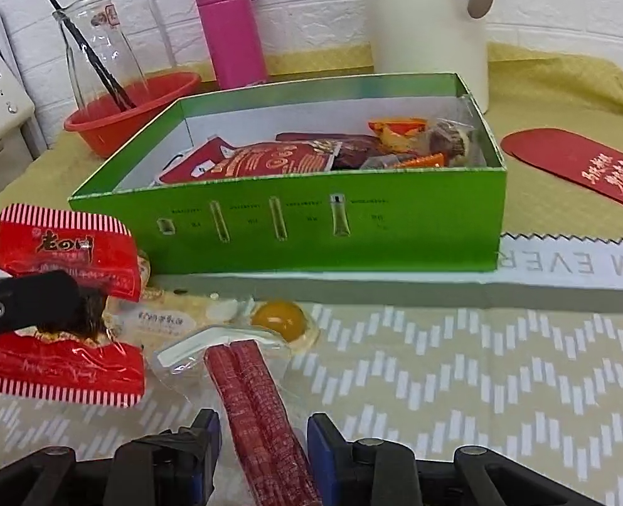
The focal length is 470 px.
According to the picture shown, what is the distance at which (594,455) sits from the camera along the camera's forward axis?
6.58 inches

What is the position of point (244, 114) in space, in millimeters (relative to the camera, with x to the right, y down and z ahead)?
(-64, -141, 455)

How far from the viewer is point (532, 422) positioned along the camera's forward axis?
188 mm

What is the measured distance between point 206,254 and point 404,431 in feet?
0.565

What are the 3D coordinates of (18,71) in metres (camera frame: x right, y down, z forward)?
(-0.497, -0.336, 0.658)

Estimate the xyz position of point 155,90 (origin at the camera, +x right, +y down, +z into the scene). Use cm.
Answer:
(-21.4, -23.6, 61.1)

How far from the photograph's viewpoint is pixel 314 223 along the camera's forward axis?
27.2 centimetres

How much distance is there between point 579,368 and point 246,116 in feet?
1.228

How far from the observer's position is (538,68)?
507 millimetres

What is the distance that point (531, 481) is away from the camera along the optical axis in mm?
72

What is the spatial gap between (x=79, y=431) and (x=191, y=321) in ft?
0.293

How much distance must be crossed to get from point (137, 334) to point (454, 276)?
18.9cm

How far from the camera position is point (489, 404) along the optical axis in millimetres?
200

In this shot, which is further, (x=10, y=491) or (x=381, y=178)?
(x=381, y=178)

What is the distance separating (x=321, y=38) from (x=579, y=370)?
0.516 m

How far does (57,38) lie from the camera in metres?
0.620

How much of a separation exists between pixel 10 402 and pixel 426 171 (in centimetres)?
28.2

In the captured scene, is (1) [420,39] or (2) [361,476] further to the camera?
(1) [420,39]

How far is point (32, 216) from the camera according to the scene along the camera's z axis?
0.557 feet

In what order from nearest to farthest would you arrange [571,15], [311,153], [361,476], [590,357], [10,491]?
[10,491], [361,476], [590,357], [311,153], [571,15]

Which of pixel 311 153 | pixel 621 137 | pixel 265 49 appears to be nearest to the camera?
pixel 311 153

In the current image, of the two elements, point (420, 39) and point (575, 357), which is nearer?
point (575, 357)

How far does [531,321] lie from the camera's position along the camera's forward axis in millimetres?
237
